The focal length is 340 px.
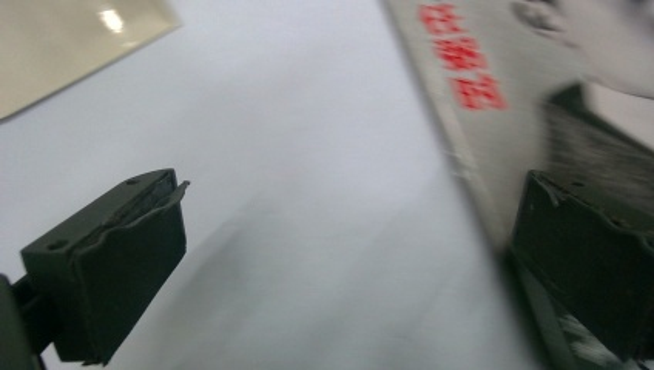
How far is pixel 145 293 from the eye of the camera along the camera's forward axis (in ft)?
0.23

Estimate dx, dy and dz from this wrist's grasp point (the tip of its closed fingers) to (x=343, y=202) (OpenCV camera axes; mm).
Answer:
(-4, 4, 9)

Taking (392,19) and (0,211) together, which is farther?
(392,19)

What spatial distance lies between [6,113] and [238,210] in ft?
0.34

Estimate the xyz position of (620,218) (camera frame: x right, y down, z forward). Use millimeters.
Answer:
(57, 6, 65)

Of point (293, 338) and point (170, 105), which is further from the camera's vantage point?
point (170, 105)

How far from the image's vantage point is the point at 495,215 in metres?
0.12

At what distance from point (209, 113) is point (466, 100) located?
4.08 inches

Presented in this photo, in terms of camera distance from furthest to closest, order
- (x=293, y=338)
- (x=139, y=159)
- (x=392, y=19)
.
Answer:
(x=392, y=19) > (x=139, y=159) > (x=293, y=338)

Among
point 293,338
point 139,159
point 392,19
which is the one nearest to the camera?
point 293,338

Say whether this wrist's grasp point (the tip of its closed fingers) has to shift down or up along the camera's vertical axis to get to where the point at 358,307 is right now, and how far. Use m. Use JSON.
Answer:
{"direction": "down", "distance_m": 0.037}

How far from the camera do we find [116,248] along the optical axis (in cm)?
6.1

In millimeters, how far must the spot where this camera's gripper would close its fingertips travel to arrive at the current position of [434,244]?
33

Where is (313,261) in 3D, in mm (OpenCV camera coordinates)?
(-4, 26, 113)

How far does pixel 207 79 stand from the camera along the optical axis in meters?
0.14

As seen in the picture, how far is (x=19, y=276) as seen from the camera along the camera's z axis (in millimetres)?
110

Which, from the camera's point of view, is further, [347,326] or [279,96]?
[279,96]

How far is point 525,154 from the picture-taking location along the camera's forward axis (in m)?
0.13

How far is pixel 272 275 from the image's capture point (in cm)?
11.1

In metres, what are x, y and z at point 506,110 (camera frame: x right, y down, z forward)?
(0.072, -0.030, 0.134)

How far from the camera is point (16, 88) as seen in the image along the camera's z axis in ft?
0.44

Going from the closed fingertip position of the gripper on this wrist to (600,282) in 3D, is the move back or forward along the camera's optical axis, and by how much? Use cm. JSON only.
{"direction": "back", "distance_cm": 4.5}

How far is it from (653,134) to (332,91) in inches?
5.02

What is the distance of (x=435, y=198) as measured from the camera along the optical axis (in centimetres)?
12.1

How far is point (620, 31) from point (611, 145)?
6.2 centimetres

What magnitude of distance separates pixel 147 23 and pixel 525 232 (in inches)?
6.58

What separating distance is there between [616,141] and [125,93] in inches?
7.72
